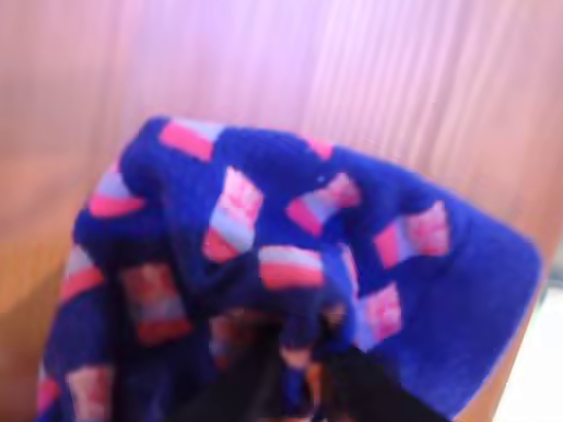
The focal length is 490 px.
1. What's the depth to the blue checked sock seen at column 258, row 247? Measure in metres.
About 0.106 metres
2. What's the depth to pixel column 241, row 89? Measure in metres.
About 0.138 metres
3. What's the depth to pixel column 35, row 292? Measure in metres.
About 0.140 metres
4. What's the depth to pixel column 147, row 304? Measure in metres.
About 0.115 metres
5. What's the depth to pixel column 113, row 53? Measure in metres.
About 0.134 metres
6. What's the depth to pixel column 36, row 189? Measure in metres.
About 0.136 metres
